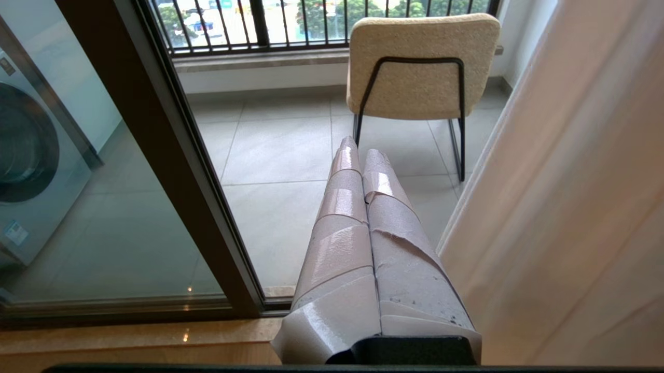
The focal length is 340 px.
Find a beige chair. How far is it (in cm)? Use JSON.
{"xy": [423, 67], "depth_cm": 128.0}
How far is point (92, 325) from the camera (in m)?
1.209
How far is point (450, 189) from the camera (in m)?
1.673
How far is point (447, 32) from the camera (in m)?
1.164
